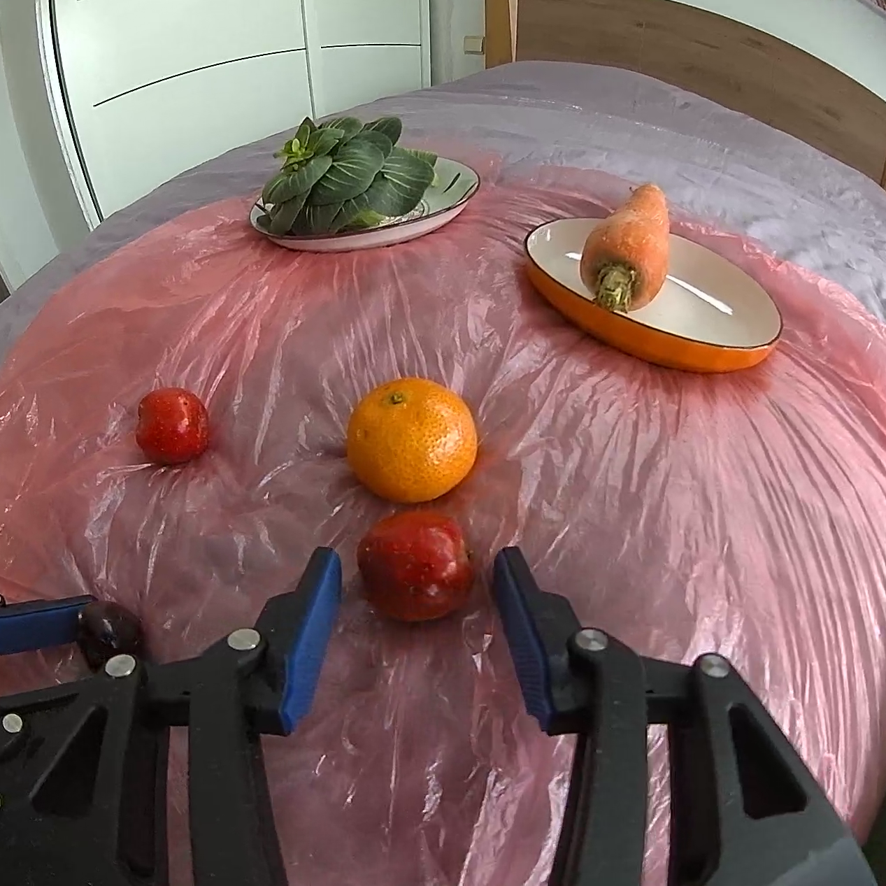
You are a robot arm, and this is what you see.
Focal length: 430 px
Operator: How wide does the hand have to open to take the red apple-like fruit @ 415,568?
Robot: 31 millimeters.
